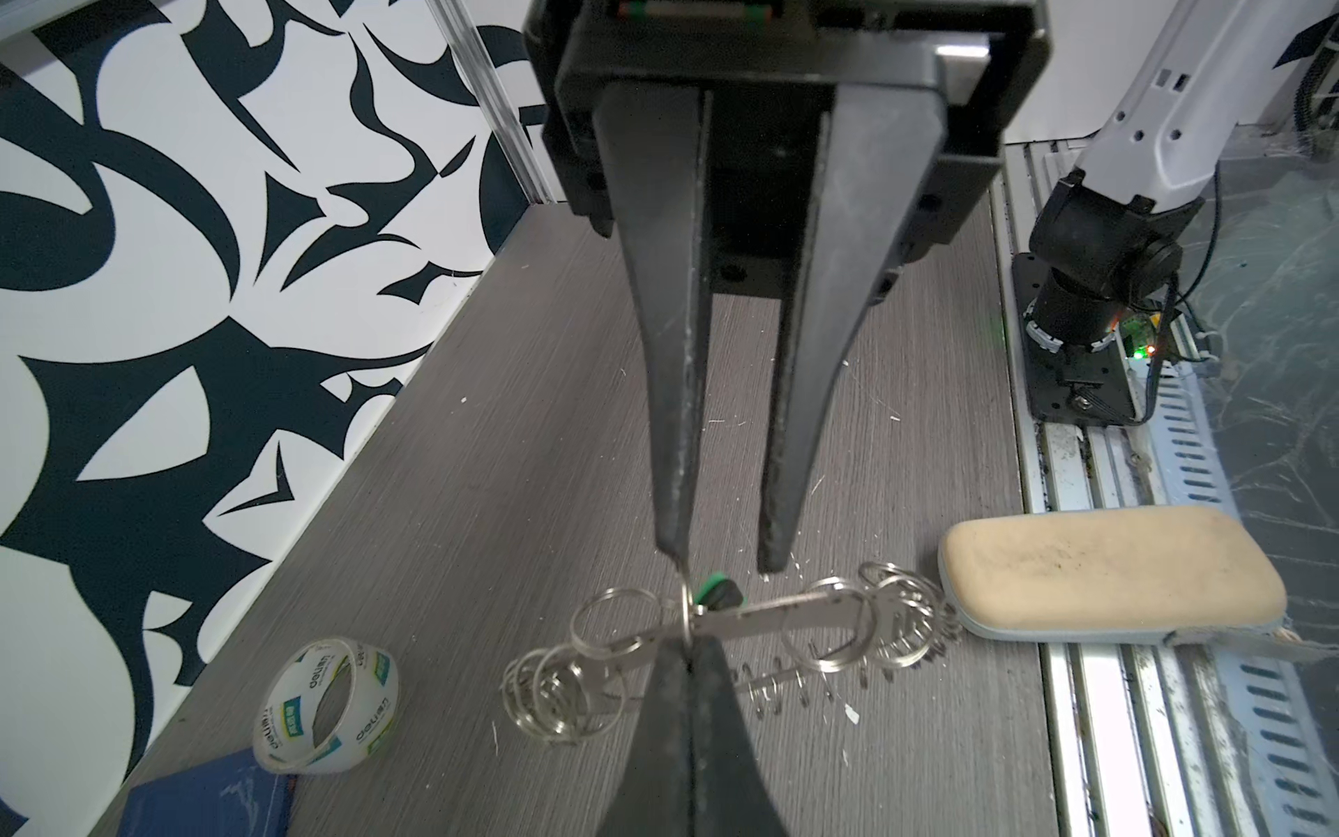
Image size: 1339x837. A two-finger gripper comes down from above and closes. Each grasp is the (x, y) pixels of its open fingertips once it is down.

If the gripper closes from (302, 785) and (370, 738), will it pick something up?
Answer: No

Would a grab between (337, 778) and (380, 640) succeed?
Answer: Yes

